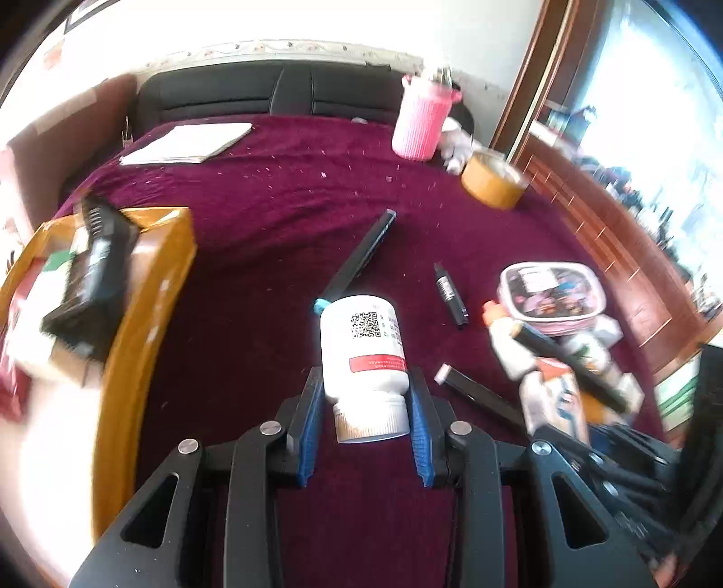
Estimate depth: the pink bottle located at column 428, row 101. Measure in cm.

The pink bottle located at column 428, row 101 sits about 33.5 cm away.

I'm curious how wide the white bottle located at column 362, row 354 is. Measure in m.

Maybe 0.032 m.

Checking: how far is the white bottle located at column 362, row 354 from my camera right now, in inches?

Around 4.1 in.

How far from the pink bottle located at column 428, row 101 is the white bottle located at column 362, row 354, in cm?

Estimated: 41.9 cm.

